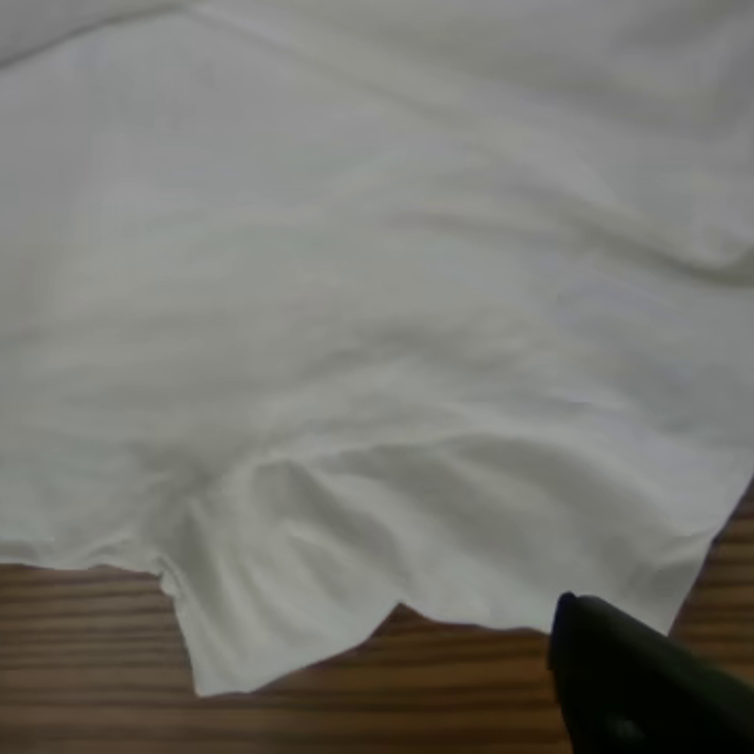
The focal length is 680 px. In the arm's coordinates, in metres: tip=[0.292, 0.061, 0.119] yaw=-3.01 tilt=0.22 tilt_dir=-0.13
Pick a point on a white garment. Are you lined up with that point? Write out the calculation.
White garment: at (285, 311)
Going straight down, the gripper lands at: (372, 338)
Error right in the image ≈ -0.027 m
Error up in the image ≈ 0.007 m
Image right, in the arm's axes = (cos(yaw), sin(yaw)) = (cos(-3.01), sin(-3.01)) = (-0.991, -0.131)
Image up, in the arm's axes = (-sin(yaw), cos(yaw)) = (0.131, -0.991)
Move = error right × image right + error up × image up = -0.027 × (-0.991, -0.131) + 0.007 × (0.131, -0.991) = (0.028, -0.003) m
Goal = tip + move = (0.292, 0.061) + (0.028, -0.003) = (0.320, 0.058) m
Length of the move = √(0.028² + (-0.003)²) = 0.028 m
Lined up (within 0.02 m)? 0.028 ≥ 0.02, so no
